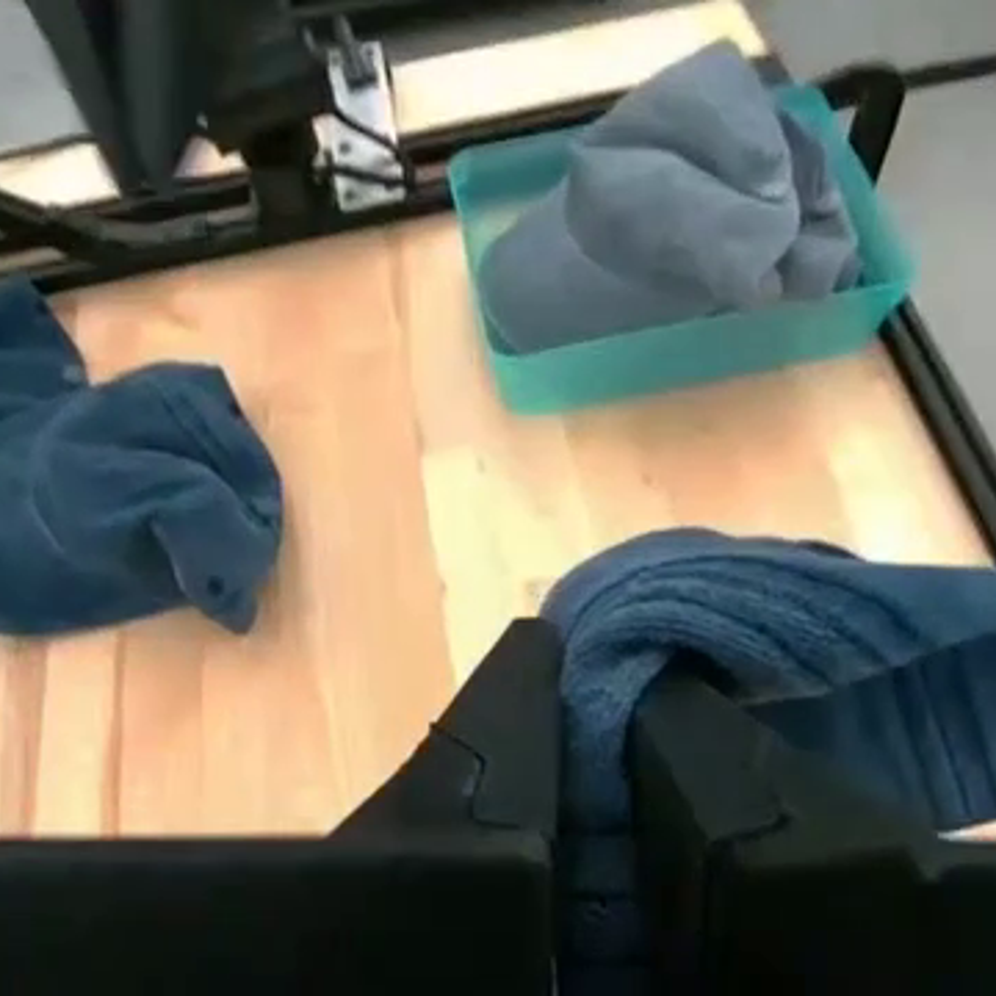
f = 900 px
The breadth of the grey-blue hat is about 0.18 m.
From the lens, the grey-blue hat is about 0.46 m away.
